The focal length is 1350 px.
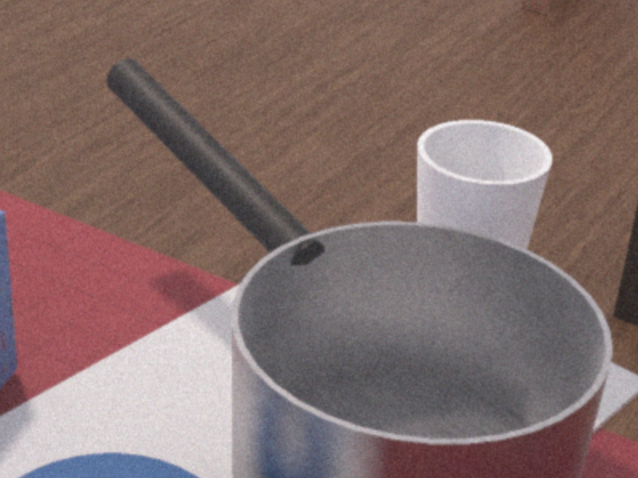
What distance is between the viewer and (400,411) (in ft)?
2.271

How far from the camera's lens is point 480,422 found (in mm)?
688

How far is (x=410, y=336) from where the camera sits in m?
0.707

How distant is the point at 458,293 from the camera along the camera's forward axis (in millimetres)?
689

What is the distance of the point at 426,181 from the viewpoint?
2.290ft

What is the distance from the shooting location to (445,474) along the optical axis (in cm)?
54.2

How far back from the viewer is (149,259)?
2.665ft

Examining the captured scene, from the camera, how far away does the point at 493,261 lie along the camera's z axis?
2.202 feet
